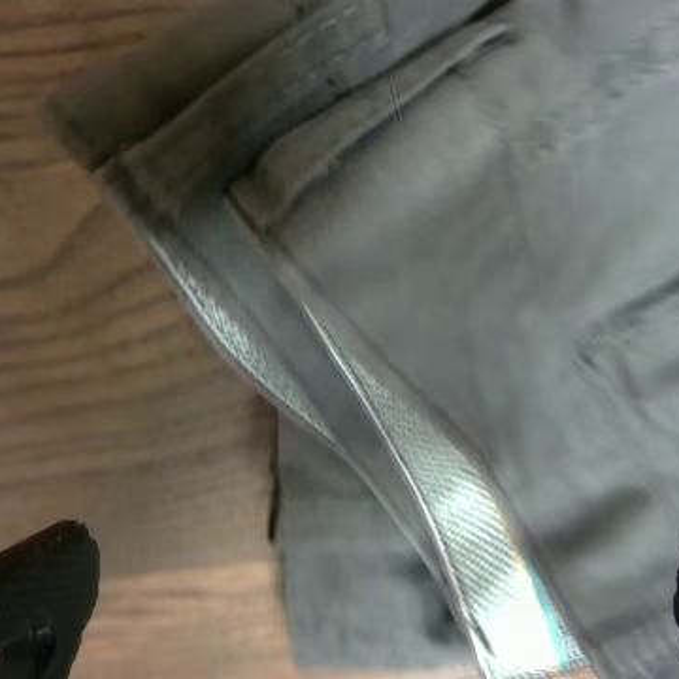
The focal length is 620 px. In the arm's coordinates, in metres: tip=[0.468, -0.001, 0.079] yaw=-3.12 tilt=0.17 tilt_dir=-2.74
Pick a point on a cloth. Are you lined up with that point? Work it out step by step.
Cloth: at (625, 210)
Spot straight below the gripper: (344, 362)
Gap right in the image ≈ 0.079 m
Gap up in the image ≈ 0.036 m
Image right, in the arm's axes = (cos(yaw), sin(yaw)) = (cos(-3.12), sin(-3.12)) = (-1.000, -0.022)
Image up, in the arm's axes = (-sin(yaw), cos(yaw)) = (0.022, -1.000)
Move = gap right * image right + gap up * image up = 0.079 * (-1.000, -0.022) + 0.036 * (0.022, -1.000) = (-0.078, -0.038) m
Target = tip + move = (0.468, -0.001) + (-0.078, -0.038) = (0.390, -0.039) m
Length of the move = sqrt((-0.078)^2 + (-0.038)^2) = 0.087 m
Lined up (within 0.02 m)? 0.087 >= 0.02, so no
